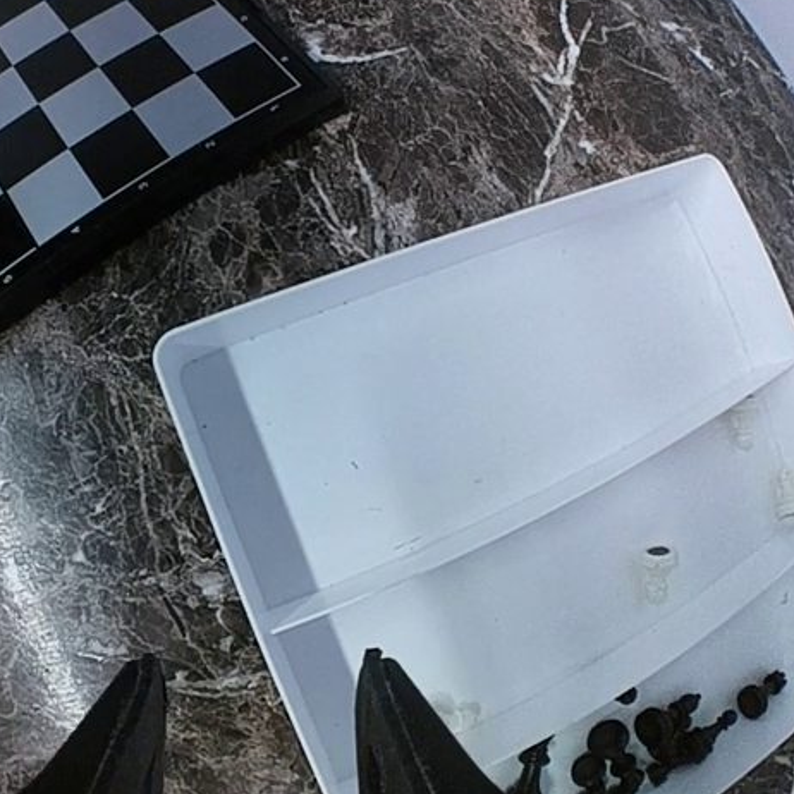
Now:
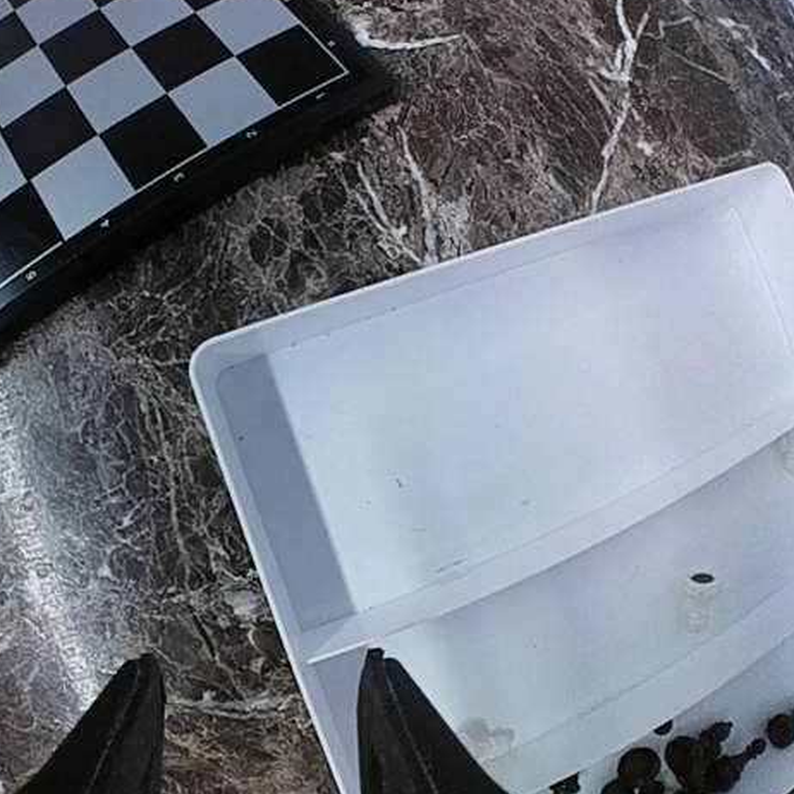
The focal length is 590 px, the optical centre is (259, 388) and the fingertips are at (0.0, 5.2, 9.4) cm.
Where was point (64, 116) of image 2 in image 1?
[37, 131]
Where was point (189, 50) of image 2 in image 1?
[153, 68]
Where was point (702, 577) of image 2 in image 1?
[658, 550]
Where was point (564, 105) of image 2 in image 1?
[507, 109]
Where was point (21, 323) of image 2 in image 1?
out of view
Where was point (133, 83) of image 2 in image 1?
[101, 99]
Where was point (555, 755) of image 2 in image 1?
[522, 727]
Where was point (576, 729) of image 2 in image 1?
[542, 702]
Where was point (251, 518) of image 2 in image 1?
[216, 502]
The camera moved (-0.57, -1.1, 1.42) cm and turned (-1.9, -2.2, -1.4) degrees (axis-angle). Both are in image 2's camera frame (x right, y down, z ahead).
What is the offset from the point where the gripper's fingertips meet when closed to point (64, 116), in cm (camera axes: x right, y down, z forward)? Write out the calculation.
Match in image 1: (37, 131)
Lens distortion: too large to triangulate
Estimated depth ≈ 21.0 cm
Right of the camera ≈ -7.8 cm
Down from the camera ≈ -10.9 cm
Offset = (right, down, depth) - fingertips = (-7.8, -10.9, 21.0) - (0.0, 5.2, 9.4) = (-7.8, -16.1, 11.6) cm
Between the fingers? no
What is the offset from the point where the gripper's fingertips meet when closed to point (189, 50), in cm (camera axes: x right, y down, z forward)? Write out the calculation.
Match in image 1: (153, 68)
Lens distortion: too large to triangulate
Estimated depth ≈ 21.1 cm
Right of the camera ≈ -2.8 cm
Down from the camera ≈ -13.6 cm
Offset = (right, down, depth) - fingertips = (-2.8, -13.6, 21.1) - (0.0, 5.2, 9.4) = (-2.8, -18.8, 11.7) cm
Between the fingers? no
